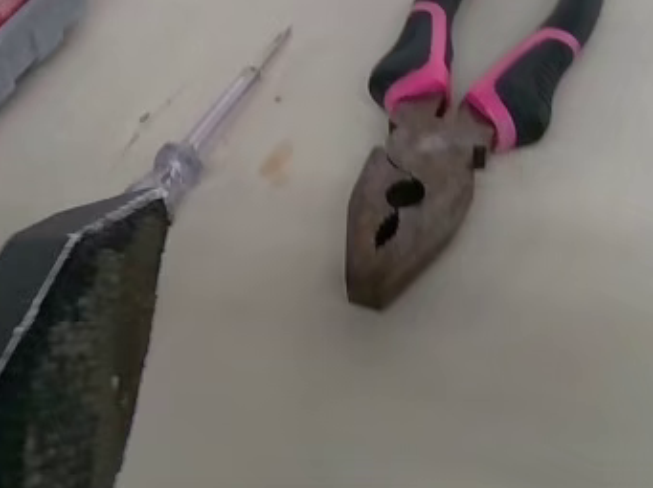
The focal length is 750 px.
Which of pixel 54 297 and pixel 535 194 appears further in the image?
pixel 535 194

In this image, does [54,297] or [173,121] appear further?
[173,121]

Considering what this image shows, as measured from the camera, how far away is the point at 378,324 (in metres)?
0.16

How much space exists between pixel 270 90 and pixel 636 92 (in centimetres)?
9.9

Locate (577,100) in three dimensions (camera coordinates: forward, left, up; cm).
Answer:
(19.3, -6.6, 3.8)

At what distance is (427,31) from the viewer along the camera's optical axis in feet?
0.68

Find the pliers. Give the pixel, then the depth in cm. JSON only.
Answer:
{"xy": [472, 121], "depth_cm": 18.6}

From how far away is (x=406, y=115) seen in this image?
189 millimetres

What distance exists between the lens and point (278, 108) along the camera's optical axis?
205mm

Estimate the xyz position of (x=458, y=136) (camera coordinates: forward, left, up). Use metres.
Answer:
(0.182, -0.032, 0.026)

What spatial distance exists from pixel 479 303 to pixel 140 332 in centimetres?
8.6

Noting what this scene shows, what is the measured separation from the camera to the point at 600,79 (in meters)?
0.20

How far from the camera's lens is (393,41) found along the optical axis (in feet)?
0.72

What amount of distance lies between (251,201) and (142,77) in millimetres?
64

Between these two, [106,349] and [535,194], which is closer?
[106,349]

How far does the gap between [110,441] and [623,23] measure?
19.1cm

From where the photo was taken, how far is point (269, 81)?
0.21m

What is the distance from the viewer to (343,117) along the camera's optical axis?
0.20m
